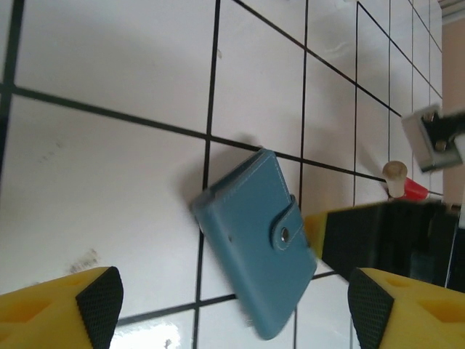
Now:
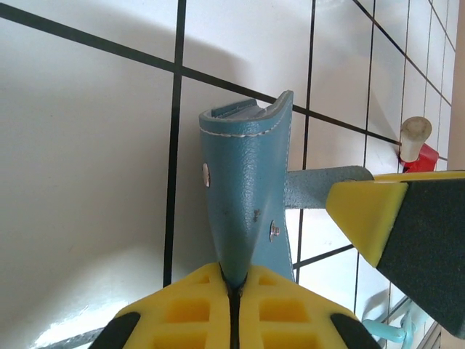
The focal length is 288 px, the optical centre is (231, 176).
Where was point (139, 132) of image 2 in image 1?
[184, 181]
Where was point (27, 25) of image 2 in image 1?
[127, 122]
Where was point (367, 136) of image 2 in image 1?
[355, 177]
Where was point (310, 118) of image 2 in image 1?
[304, 164]
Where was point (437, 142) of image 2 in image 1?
[429, 180]
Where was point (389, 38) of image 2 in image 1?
[372, 96]
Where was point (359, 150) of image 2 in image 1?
[349, 188]
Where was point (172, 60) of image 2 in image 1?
[205, 133]
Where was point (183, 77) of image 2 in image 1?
[212, 143]
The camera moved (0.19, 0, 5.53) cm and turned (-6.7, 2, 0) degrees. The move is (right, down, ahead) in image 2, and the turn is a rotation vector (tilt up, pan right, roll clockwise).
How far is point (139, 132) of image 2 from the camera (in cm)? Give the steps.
In image 1: (184, 181)
Lens distortion: small
Without the rotation = (184, 181) rotated by (6.7, -2, 0) degrees = (173, 147)
Parallax in x = 173 - 139 = 34 px
Pixels from centre = 173 - 231 = -58 px
Depth = (focal length * move right - pixels from centre * move ahead) / parallax = (288 * 0.19 - (-58) * 5.53) / 34 = (54.72 - (-320.74)) / 34 = 375.46 / 34 = 11.0 cm
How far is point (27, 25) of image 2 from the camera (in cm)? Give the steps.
In image 1: (127, 122)
Lens distortion: small
Without the rotation = (127, 122) rotated by (6.7, -2, 0) degrees = (112, 85)
Parallax in x = 112 - 27 = 85 px
Pixels from centre = 112 - 231 = -119 px
Depth = (focal length * move right - pixels from centre * move ahead) / parallax = (288 * 0.19 - (-119) * 5.53) / 85 = (54.72 - (-658.07)) / 85 = 712.79 / 85 = 8.4 cm
